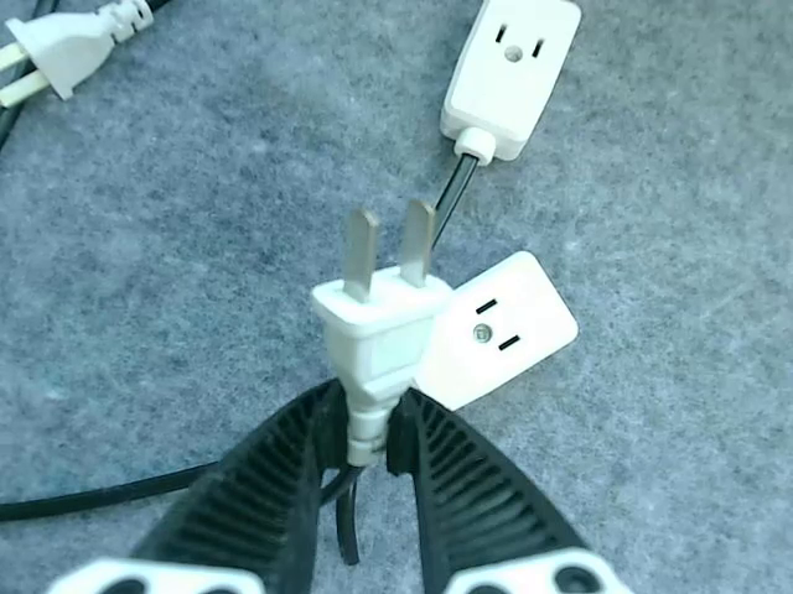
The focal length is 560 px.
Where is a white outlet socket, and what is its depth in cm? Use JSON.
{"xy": [498, 329], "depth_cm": 15.3}
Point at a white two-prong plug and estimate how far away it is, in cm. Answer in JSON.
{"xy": [378, 324], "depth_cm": 9.8}
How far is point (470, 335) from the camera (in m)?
0.152
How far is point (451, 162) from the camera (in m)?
0.178
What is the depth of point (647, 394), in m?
0.172
